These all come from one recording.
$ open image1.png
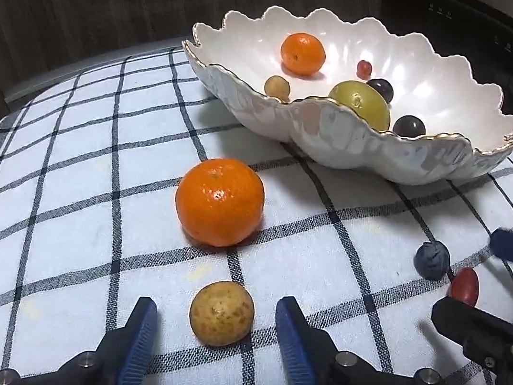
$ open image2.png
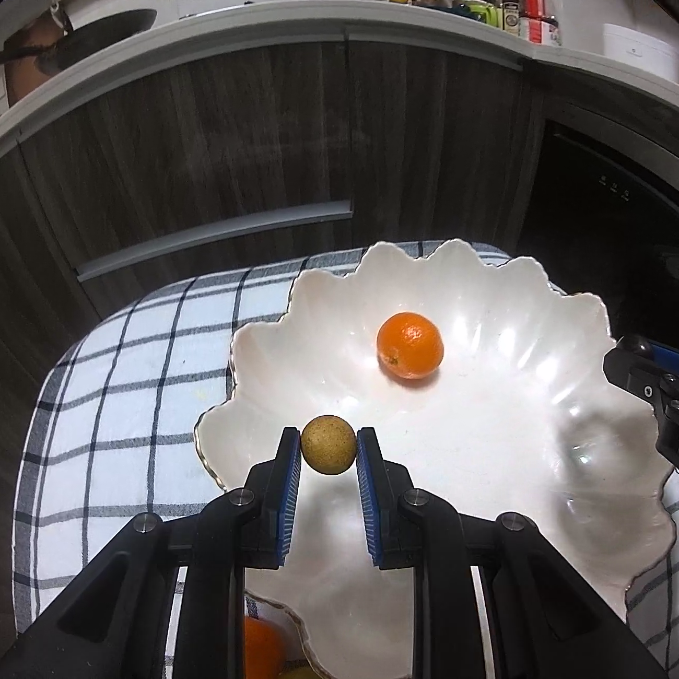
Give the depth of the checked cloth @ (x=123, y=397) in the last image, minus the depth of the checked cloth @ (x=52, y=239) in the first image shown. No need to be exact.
0.07 m
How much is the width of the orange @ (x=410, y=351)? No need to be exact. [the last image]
0.05 m
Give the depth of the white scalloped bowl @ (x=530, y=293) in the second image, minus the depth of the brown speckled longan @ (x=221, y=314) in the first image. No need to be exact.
0.11 m
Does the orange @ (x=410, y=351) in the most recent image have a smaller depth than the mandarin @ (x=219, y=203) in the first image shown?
no
